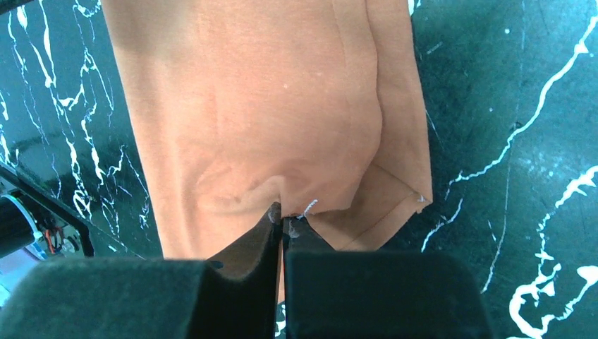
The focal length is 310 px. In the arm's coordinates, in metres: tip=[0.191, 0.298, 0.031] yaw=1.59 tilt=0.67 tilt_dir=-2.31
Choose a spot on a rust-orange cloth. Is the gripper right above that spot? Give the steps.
Rust-orange cloth: at (273, 87)
Spot straight below the gripper: (295, 198)
Error right in the picture: about -0.011 m
Error up in the picture: about 0.055 m
Picture right, in the arm's axes = (cos(yaw), sin(yaw)) = (cos(1.59), sin(1.59)) = (-0.019, 1.000)
Picture up, in the arm's axes = (-sin(yaw), cos(yaw)) = (-1.000, -0.019)
Move = error right * picture right + error up * picture up = -0.011 * (-0.019, 1.000) + 0.055 * (-1.000, -0.019) = (-0.055, -0.012) m
Goal = tip + move = (0.191, 0.298) + (-0.055, -0.012) = (0.136, 0.286) m
Length of the move = sqrt((-0.055)^2 + (-0.012)^2) = 0.056 m
Lined up (within 0.02 m)? 0.056 >= 0.02, so no
